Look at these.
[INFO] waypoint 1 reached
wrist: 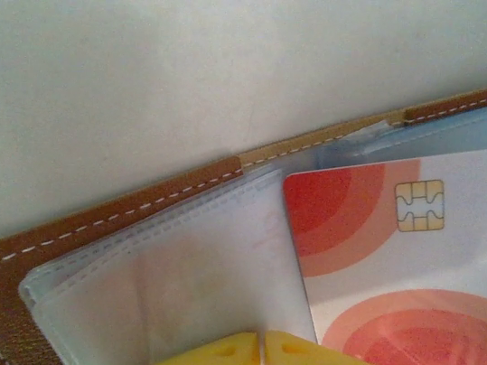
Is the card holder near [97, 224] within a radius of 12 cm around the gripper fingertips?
yes
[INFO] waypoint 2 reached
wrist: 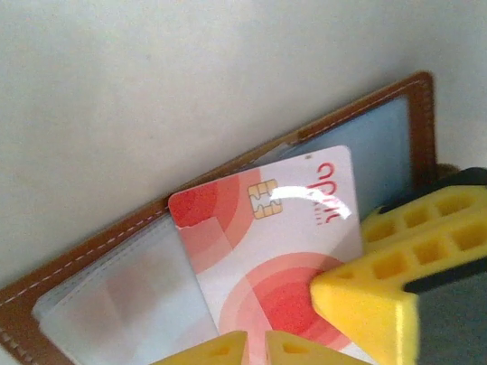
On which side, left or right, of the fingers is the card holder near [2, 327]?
left
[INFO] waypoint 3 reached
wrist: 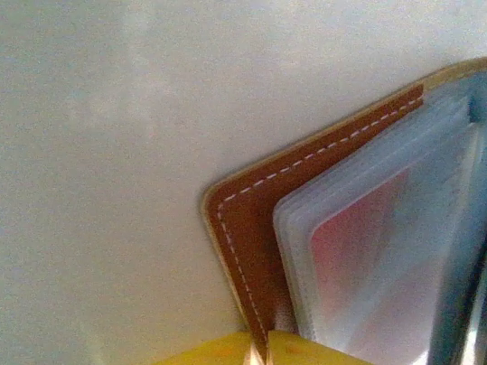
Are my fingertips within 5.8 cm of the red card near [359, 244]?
yes
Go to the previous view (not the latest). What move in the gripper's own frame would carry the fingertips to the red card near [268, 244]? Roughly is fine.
right by 0 cm; up by 1 cm; forward by 3 cm
